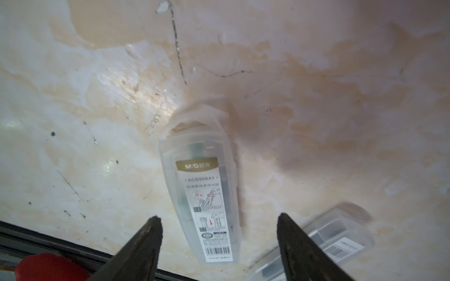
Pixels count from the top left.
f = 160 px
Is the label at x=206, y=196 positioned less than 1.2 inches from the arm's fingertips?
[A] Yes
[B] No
A
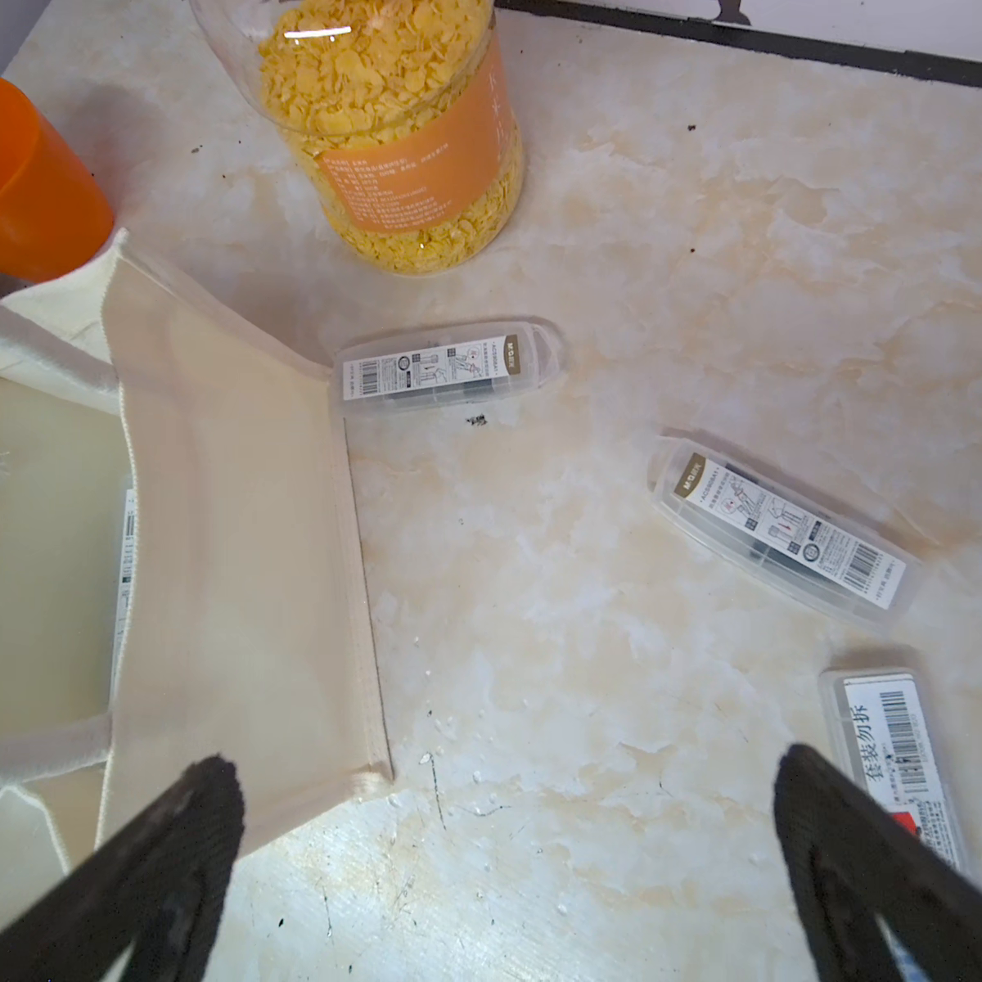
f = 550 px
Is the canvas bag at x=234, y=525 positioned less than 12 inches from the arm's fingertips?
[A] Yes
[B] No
A
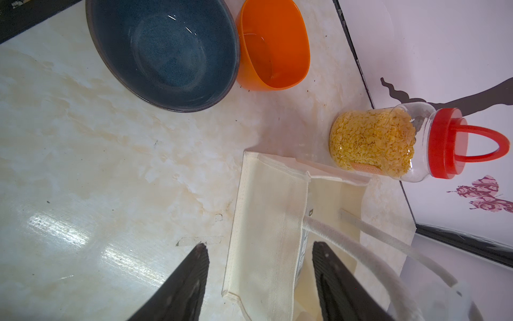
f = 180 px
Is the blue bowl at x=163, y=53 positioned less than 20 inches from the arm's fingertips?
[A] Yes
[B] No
A
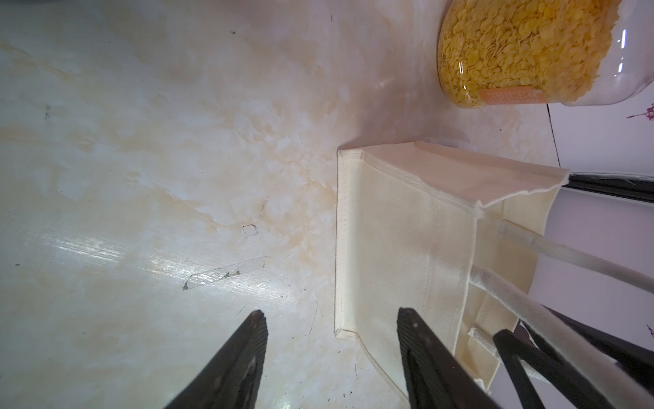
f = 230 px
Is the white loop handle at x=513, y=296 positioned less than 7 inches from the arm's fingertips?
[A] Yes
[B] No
A
